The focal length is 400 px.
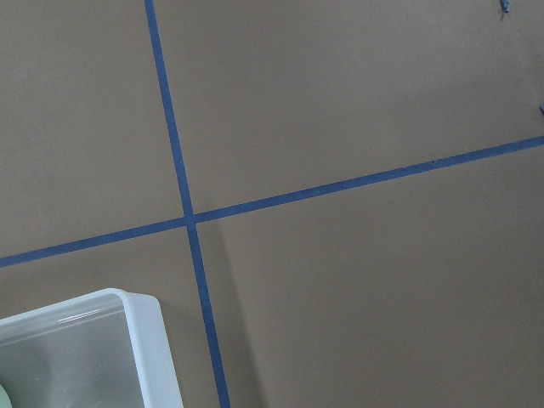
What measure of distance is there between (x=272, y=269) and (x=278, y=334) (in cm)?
6.5

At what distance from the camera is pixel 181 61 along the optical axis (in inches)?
17.89

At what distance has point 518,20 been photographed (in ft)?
1.49

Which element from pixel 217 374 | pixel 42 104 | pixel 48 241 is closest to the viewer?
pixel 217 374

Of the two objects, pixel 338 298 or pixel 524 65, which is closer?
pixel 338 298

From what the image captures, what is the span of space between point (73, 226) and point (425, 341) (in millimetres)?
383

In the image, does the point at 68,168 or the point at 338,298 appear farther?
the point at 68,168

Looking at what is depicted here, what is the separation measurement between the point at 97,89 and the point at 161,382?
12.73 inches

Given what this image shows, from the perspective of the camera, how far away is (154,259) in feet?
1.36

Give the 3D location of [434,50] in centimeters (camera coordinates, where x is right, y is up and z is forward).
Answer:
(18.5, 17.7, 44.9)

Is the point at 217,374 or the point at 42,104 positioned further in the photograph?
the point at 42,104

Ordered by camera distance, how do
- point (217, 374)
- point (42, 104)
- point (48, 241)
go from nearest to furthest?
point (217, 374)
point (48, 241)
point (42, 104)

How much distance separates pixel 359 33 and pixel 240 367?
0.39 meters

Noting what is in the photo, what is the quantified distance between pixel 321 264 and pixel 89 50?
1.187ft

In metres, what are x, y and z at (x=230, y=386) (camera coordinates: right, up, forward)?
(-0.041, -0.178, 0.391)

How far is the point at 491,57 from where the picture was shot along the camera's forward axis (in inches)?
17.56

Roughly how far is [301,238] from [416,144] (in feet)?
0.53

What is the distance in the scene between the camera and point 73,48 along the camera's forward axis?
1.512 ft

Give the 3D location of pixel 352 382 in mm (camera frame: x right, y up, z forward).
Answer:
(78, -173, 388)

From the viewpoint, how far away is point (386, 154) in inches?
16.88

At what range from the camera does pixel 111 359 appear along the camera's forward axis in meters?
0.40

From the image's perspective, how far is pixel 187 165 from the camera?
43.2 cm

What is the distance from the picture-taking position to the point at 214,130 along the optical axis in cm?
43.8
